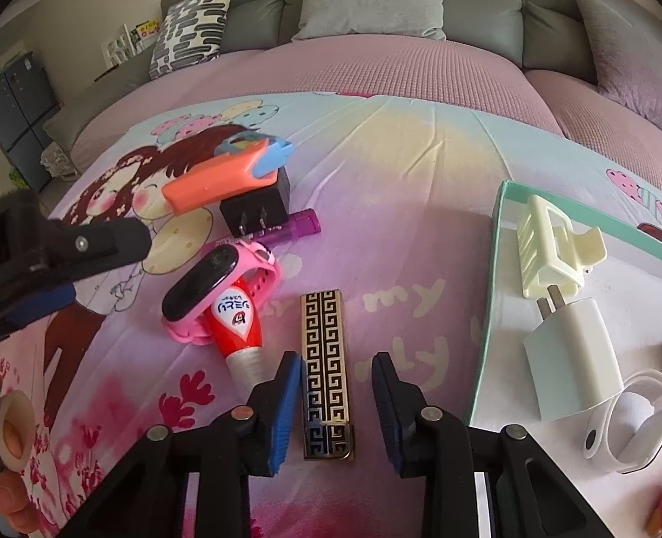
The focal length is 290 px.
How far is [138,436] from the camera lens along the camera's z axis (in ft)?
0.374

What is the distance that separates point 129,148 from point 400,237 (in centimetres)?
41.0

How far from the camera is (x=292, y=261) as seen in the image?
0.551 ft

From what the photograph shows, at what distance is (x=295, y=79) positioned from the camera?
15.20 inches

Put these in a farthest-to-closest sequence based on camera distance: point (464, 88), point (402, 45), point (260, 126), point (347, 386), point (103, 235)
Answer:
point (402, 45), point (464, 88), point (260, 126), point (347, 386), point (103, 235)

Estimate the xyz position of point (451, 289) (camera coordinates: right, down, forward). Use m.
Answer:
(0.064, 0.010, 0.142)

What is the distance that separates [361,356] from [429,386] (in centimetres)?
3.5

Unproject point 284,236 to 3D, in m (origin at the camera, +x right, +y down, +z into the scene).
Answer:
(-0.028, -0.020, 0.173)

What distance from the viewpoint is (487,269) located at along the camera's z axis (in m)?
0.145

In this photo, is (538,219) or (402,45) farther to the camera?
(402,45)

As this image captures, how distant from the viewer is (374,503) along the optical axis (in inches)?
3.54

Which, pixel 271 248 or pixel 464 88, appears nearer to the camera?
pixel 271 248

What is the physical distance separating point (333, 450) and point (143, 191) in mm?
287

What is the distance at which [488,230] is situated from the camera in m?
0.159

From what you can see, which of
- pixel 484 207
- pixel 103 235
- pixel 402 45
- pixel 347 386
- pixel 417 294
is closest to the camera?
pixel 103 235

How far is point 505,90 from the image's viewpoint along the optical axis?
0.318m

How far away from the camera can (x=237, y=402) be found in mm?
124

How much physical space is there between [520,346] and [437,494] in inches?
3.92

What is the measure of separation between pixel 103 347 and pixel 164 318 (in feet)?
0.317

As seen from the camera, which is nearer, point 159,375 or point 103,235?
point 103,235

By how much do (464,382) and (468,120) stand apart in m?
0.251

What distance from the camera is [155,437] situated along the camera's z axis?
0.059 m

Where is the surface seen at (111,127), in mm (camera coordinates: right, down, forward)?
(-681, -455, 616)
